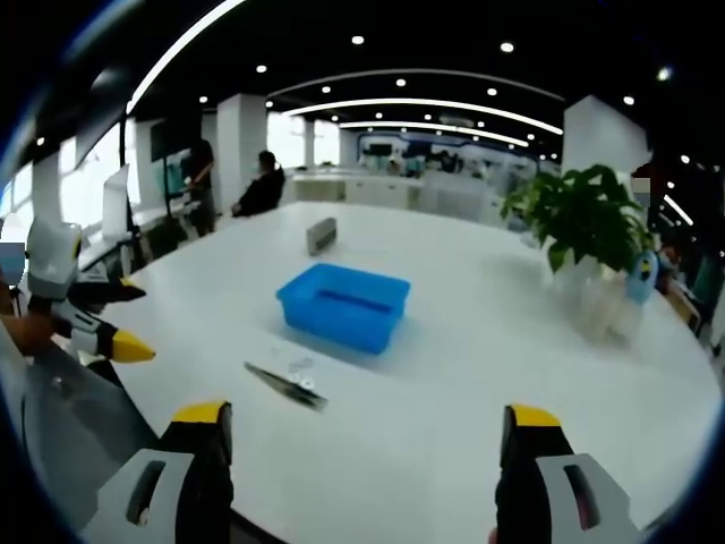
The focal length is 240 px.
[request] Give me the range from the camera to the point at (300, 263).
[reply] 544mm
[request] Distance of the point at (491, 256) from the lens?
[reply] 639mm
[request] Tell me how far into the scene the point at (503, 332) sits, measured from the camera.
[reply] 347mm
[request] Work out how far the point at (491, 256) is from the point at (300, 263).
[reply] 531mm
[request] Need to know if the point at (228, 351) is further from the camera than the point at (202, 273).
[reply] no
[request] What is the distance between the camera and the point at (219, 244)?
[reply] 675mm
